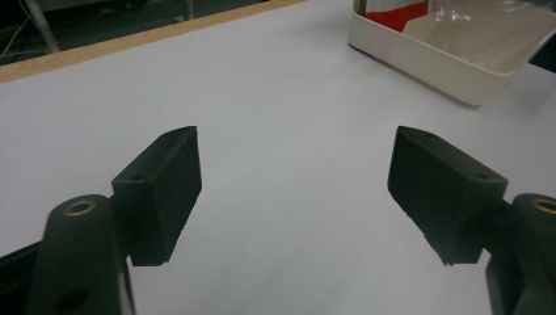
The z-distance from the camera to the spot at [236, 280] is 188 millimeters.
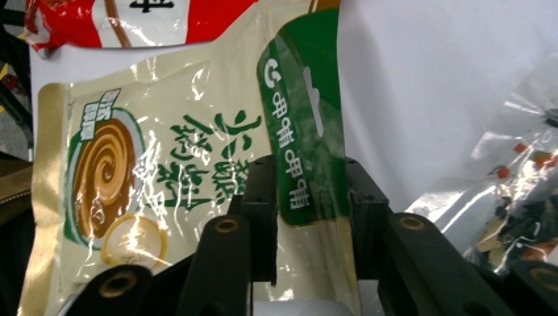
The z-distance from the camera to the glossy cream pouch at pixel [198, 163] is 135 millimeters.
